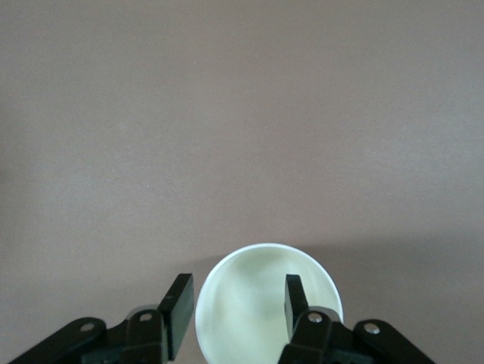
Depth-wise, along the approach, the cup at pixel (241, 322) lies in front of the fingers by 0.035m.
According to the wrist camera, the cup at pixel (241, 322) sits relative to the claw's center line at 0.032m down.
